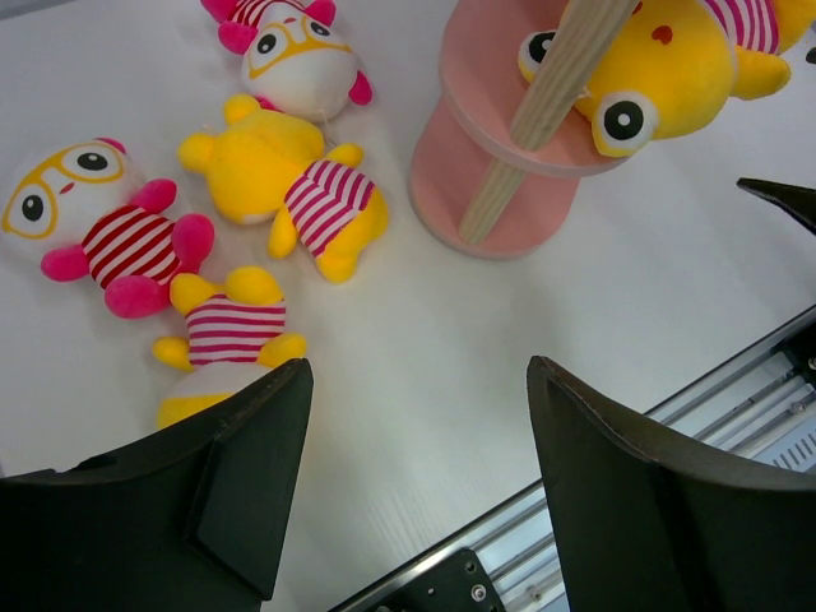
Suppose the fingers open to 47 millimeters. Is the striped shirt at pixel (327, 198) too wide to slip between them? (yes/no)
Yes.
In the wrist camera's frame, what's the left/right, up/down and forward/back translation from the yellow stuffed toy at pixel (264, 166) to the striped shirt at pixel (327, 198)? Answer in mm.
57 millimeters right, 29 millimeters down, 1 millimeter back.
